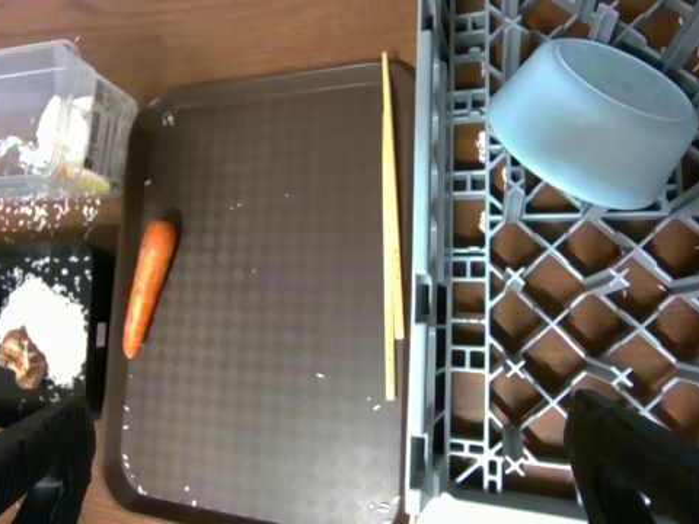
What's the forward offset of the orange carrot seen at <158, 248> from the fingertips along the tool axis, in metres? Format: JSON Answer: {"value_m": 0.335}
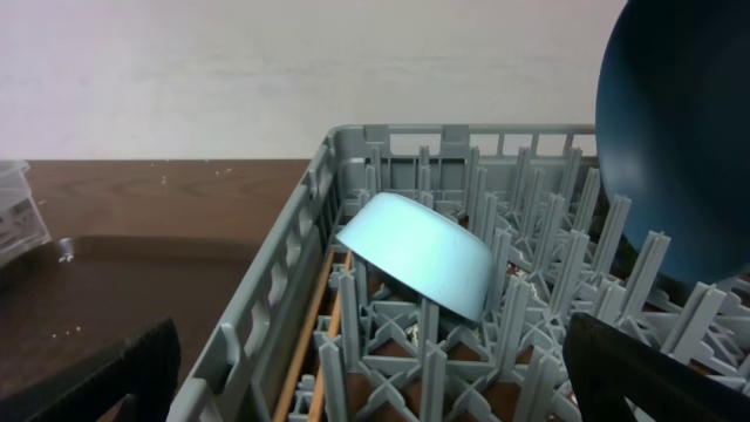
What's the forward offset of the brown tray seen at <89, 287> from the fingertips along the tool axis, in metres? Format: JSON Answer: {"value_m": 0.228}
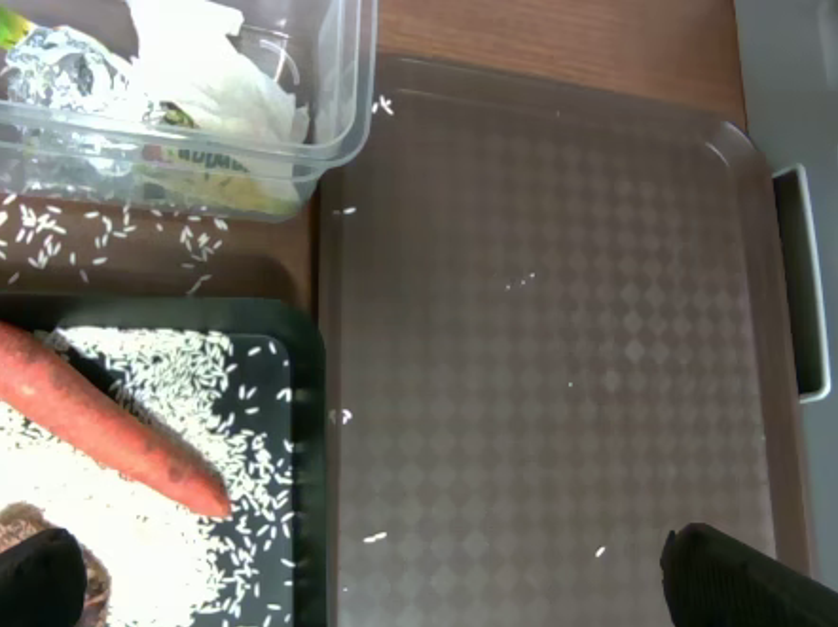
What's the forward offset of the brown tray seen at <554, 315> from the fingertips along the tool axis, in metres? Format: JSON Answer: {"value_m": 0.256}
